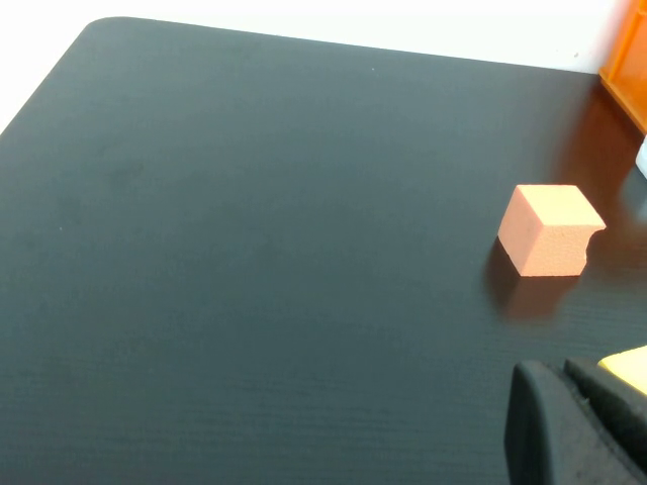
<question>Measure the straight-line distance from the spot at 252,272 to the holder at 629,67. In inches, please.</question>
<answer>16.0 in</answer>
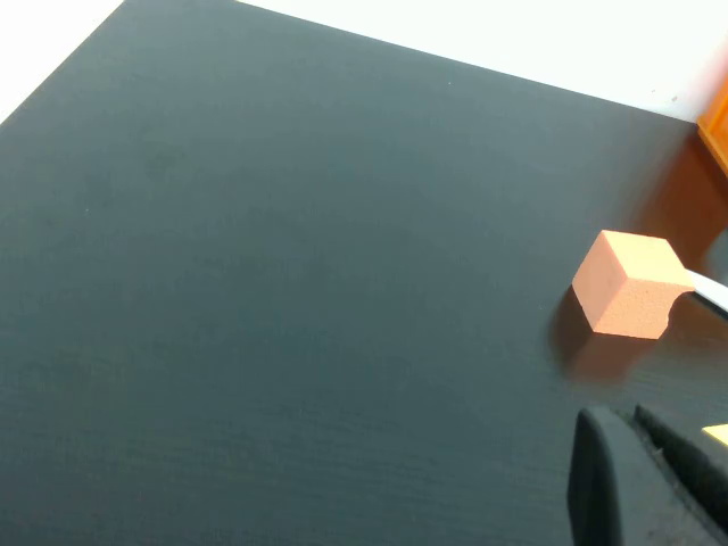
<question>Measure the straight-line distance from the orange cube at 626,286 to the knife at 711,291. In inches, please.</question>
<answer>4.0 in</answer>
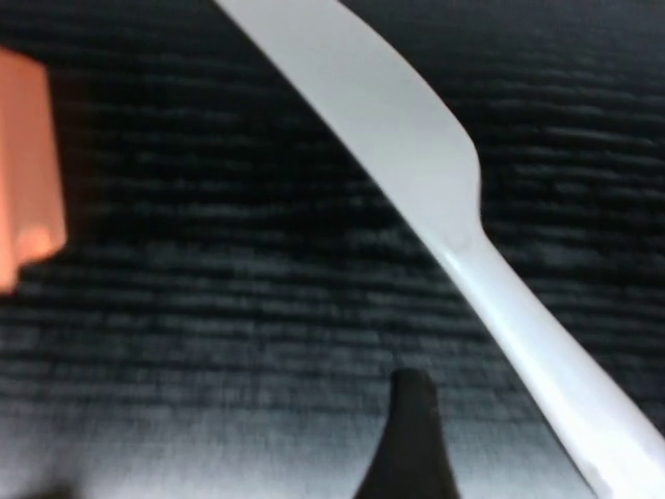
<question>Measure the straight-line distance from the spot at 367,375 to the spot at 205,54. In inches, please.</question>
<answer>3.4 in</answer>
